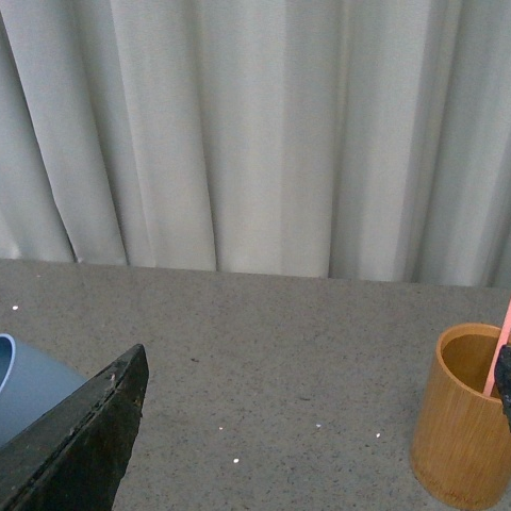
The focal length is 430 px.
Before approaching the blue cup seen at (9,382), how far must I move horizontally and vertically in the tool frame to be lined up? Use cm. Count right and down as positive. -19.3, 14.7
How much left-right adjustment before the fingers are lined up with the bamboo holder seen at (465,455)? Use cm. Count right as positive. 12.9
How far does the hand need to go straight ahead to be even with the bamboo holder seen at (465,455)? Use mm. 120
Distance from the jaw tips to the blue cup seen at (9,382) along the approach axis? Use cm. 13.1
